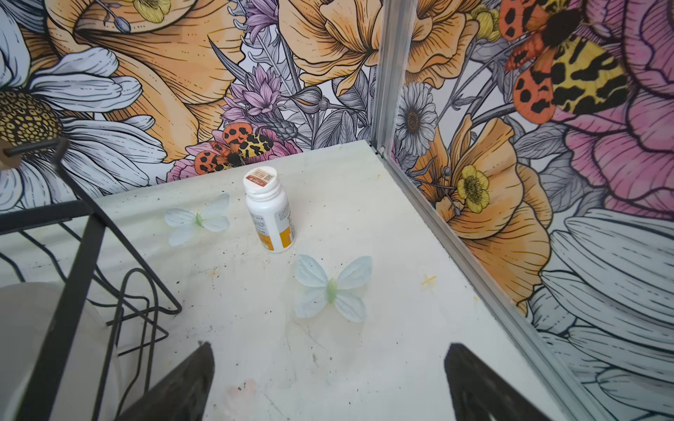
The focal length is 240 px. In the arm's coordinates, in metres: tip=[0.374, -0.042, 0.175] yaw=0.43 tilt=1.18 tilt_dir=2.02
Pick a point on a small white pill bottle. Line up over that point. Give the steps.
Small white pill bottle: pixel (270, 214)
Going straight down, the gripper lands at: (335, 406)
Offset right in the image ≈ -0.071 m
Offset up in the image ≈ 0.166 m
Image right, in the arm's axes = (cos(yaw), sin(yaw)) = (cos(0.43), sin(0.43)) = (0.909, 0.417)
Image up, in the arm's axes = (-sin(yaw), cos(yaw)) = (-0.417, 0.909)
Move = offset right · image right + offset up · image up = -0.071 · (0.909, 0.417) + 0.166 · (-0.417, 0.909) = (-0.134, 0.121) m
New position = tip + move = (0.374, -0.042) + (-0.134, 0.121) = (0.240, 0.079) m
Distance to move = √((-0.134)² + 0.121²) = 0.181 m
Lined up already (within 0.02 m)? 0.181 ≥ 0.02, so no
